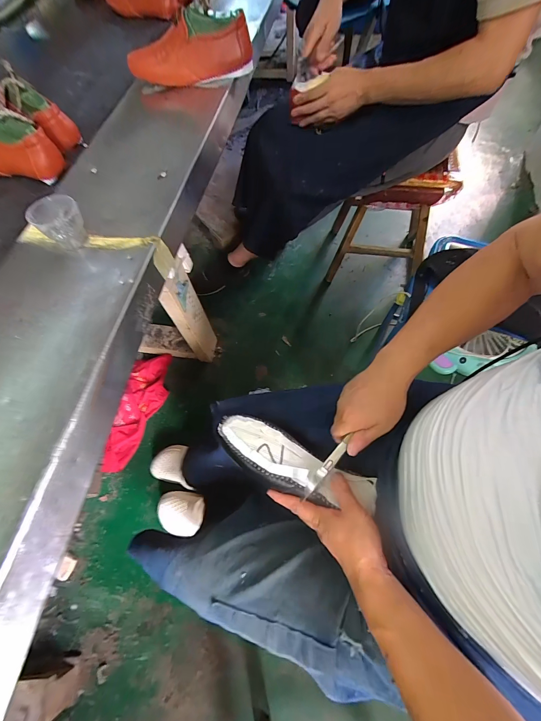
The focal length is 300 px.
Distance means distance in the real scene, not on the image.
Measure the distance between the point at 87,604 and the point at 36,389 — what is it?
84.0 centimetres

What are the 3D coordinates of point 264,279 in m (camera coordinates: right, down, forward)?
(-0.024, -0.342, 1.262)

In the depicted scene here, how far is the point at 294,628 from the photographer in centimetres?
35.9

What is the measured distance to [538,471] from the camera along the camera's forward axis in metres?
0.231

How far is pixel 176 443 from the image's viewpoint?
39.44 inches

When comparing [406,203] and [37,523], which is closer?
[37,523]

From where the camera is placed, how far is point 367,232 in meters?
1.331

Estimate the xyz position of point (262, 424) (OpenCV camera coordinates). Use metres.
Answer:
(-0.012, 0.098, 0.457)

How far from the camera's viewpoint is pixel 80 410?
0.337 m

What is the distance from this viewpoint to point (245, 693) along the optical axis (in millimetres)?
730

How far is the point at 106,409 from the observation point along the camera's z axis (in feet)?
1.174

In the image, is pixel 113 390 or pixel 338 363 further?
pixel 338 363

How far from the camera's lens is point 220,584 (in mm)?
406

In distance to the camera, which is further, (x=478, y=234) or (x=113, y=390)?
(x=478, y=234)

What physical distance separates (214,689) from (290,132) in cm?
144.0

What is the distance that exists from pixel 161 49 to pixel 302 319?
81.2 cm

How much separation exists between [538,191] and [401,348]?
1635 millimetres

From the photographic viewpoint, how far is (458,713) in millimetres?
237

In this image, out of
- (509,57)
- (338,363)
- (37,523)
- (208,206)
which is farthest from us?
(208,206)

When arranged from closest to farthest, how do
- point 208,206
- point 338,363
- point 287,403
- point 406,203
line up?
point 287,403 < point 406,203 < point 338,363 < point 208,206

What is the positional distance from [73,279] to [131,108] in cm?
44.9

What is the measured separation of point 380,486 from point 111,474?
89.9cm

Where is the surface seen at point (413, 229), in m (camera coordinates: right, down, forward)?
(0.631, -0.580, 1.322)
